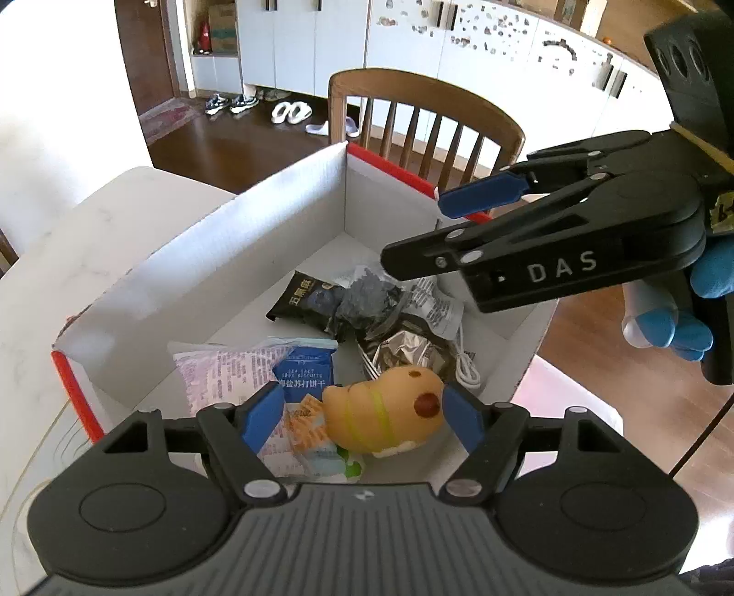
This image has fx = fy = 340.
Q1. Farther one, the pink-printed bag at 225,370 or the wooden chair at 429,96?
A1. The wooden chair.

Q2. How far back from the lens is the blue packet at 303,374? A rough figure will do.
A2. 22 centimetres.

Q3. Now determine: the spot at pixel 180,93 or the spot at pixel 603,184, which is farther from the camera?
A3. The spot at pixel 180,93.

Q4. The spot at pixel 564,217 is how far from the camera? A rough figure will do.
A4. 9 centimetres.

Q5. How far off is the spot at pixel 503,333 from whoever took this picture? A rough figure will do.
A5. 29 centimetres.

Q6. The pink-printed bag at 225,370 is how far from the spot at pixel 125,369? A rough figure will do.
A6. 11 centimetres.

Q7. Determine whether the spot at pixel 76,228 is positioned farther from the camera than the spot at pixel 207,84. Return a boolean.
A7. False

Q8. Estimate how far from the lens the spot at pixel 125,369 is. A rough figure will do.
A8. 20 centimetres.

